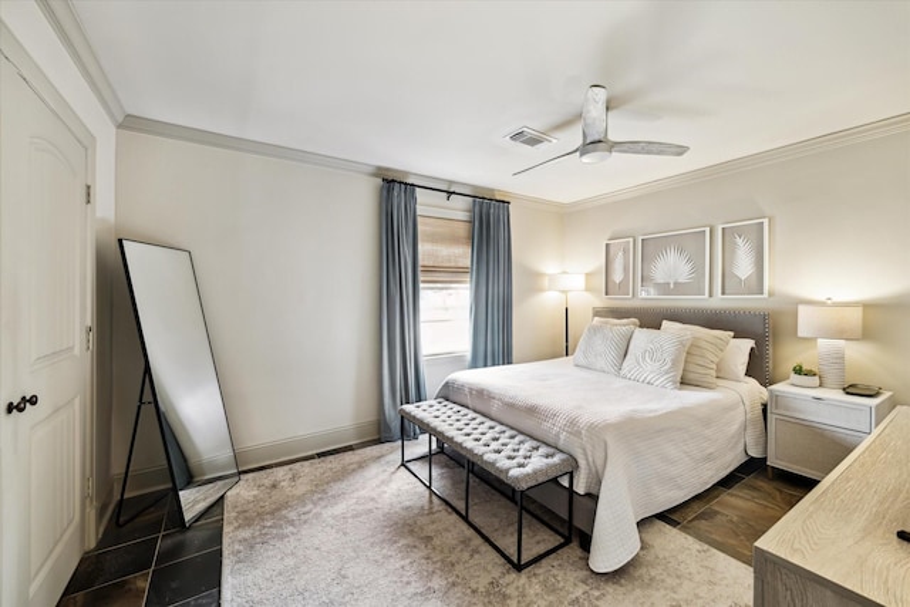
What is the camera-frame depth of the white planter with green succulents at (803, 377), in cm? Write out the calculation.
Edge pixels: (789, 377), (819, 377)
True size across the line of sight ≈ 22.6 cm
Apparent size = 819 − 789 = 30 px
Focal length ≈ 400 px
Distance from the camera = focal length × true size ÷ apparent size = 400 × 22.6 ÷ 30 = 301.3 cm
